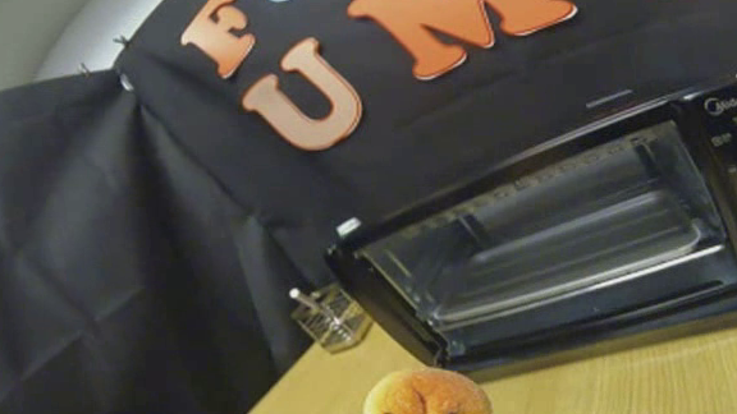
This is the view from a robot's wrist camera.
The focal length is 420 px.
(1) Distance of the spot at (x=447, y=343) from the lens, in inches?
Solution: 15.5 inches
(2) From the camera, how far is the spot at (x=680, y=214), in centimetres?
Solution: 27.9 centimetres
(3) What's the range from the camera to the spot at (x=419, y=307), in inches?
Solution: 15.4 inches
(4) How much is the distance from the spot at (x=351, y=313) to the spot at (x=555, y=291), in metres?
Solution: 0.530 metres
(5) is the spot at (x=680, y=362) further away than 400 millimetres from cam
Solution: nope
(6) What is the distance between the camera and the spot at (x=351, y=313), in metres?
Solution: 0.775 metres
